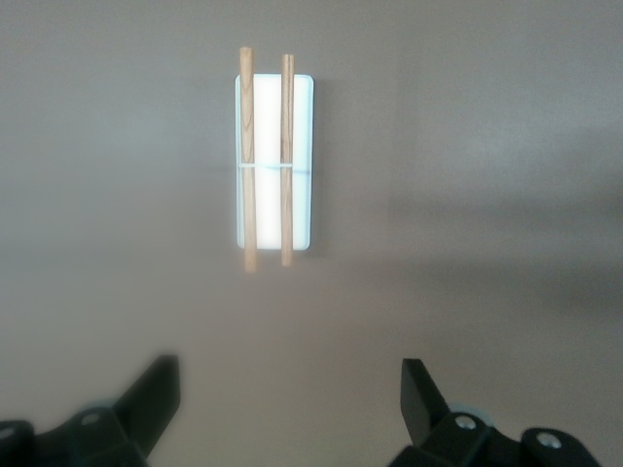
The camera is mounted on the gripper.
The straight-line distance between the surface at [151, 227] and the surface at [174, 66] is 0.229 m.
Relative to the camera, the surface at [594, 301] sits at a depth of 0.568 m.
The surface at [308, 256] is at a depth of 0.560 m.
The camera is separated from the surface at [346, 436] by 0.614 m.
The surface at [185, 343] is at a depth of 0.588 m.
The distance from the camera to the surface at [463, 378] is 0.593 m.
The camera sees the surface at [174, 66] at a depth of 0.513 m.
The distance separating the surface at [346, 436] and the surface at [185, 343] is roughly 0.302 m.
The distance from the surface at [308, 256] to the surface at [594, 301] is 0.440 m.
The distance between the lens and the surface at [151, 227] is 0.554 m.
